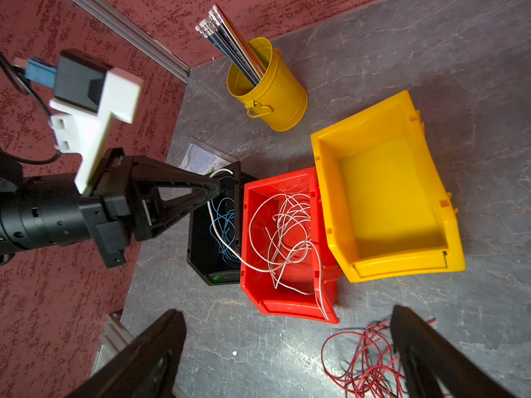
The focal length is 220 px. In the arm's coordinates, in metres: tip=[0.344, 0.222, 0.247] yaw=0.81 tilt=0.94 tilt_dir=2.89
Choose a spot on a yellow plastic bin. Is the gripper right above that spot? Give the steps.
Yellow plastic bin: pixel (389, 212)
Spot straight below the gripper: (388, 290)
Error right in the picture: about 0.012 m
Error up in the picture: about 0.092 m
Picture right, in the arm's axes = (cos(yaw), sin(yaw)) = (cos(0.81), sin(0.81)) = (0.689, 0.724)
Picture up, in the arm's axes = (-sin(yaw), cos(yaw)) = (-0.724, 0.689)
Move = error right * picture right + error up * picture up = 0.012 * (0.689, 0.724) + 0.092 * (-0.724, 0.689) = (-0.058, 0.072) m
Goal = tip + move = (0.344, 0.222) + (-0.058, 0.072) = (0.286, 0.294) m
Length of the move = sqrt((-0.058)^2 + 0.072^2) = 0.092 m
Lined up (within 0.02 m)? 0.092 >= 0.02, so no
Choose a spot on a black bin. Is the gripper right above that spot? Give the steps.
Black bin: pixel (205, 259)
Spot straight below the gripper: (388, 290)
Error right in the picture: about -0.291 m
Error up in the picture: about 0.039 m
Picture right, in the arm's axes = (cos(yaw), sin(yaw)) = (cos(0.81), sin(0.81)) = (0.689, 0.724)
Picture up, in the arm's axes = (-sin(yaw), cos(yaw)) = (-0.724, 0.689)
Move = error right * picture right + error up * picture up = -0.291 * (0.689, 0.724) + 0.039 * (-0.724, 0.689) = (-0.229, -0.184) m
Goal = tip + move = (0.344, 0.222) + (-0.229, -0.184) = (0.115, 0.038) m
Length of the move = sqrt((-0.229)^2 + (-0.184)^2) = 0.294 m
Lined up (within 0.02 m)? 0.294 >= 0.02, so no
